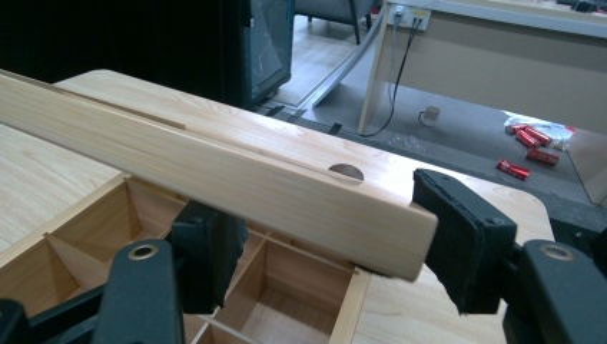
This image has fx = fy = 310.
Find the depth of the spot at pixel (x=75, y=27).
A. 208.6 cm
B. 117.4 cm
B. 117.4 cm
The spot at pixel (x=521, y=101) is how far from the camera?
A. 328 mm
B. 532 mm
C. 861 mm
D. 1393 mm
D. 1393 mm
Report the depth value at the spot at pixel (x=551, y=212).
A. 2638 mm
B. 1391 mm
B. 1391 mm
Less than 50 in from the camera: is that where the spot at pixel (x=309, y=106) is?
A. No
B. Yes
A. No
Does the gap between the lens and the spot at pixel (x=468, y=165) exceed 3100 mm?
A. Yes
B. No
B. No
